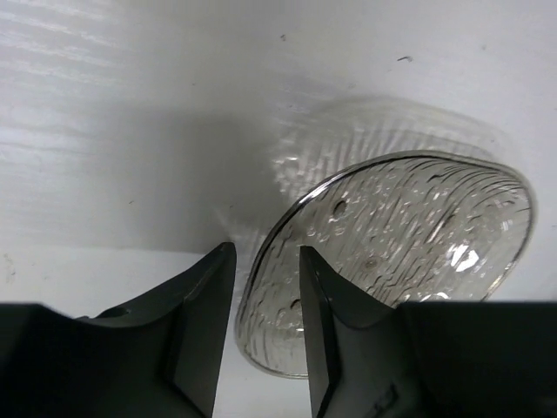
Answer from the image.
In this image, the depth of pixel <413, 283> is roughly 19.8 centimeters.
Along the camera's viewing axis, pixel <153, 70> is 10.2 centimeters out.
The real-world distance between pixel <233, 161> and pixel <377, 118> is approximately 5.7 centimeters.
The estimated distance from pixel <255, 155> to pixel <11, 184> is 8.1 centimeters.
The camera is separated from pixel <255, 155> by 12.6 centimeters.
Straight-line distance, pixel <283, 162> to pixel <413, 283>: 11.8 centimeters.
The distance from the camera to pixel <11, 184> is 11.0 centimeters.
